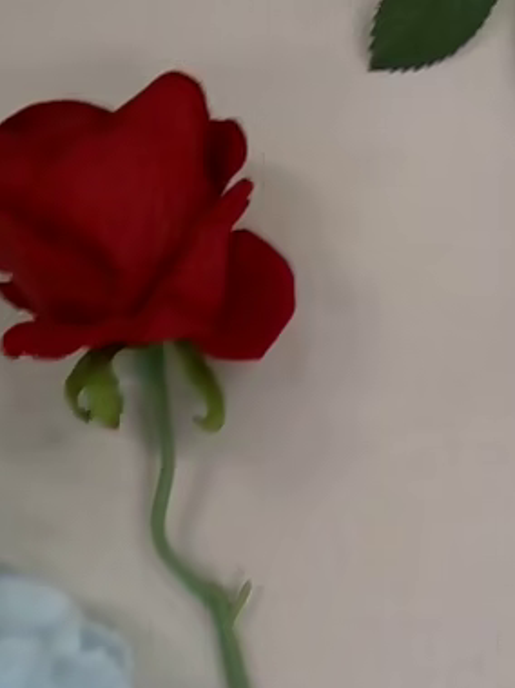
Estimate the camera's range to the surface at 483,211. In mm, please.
approximately 208mm
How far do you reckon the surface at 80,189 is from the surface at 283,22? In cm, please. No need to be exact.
approximately 10cm
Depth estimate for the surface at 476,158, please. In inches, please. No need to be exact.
approximately 8in
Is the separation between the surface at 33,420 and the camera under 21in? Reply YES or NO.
YES
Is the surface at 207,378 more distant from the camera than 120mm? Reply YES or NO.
YES
